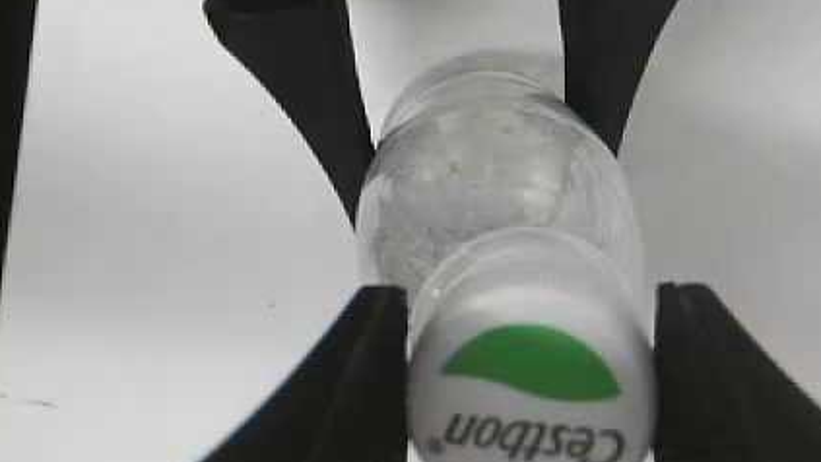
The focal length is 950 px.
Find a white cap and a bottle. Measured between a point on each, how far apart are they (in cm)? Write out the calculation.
White cap: pixel (532, 395), depth ≈ 10.5 cm
Bottle: pixel (503, 185), depth ≈ 15.9 cm
Offset across the image ≈ 2.2 cm
Depth offset = 15.9 - 10.5 = 5.4 cm
Straight-line distance = sqrt(offset across the image^2 + depth offset^2) = sqrt(2.2^2 + 5.4^2) = 5.8 cm
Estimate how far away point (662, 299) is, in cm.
11.3
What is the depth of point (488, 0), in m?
0.282
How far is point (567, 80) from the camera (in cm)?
21.7
